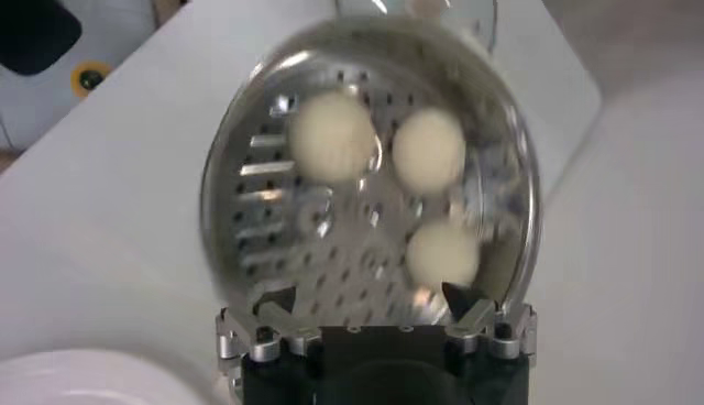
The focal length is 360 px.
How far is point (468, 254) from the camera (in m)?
0.342
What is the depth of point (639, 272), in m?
0.477
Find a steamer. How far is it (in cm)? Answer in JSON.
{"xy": [226, 210], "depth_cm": 29.5}
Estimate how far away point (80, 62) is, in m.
0.787
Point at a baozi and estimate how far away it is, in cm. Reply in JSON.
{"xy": [336, 134], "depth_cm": 29.1}
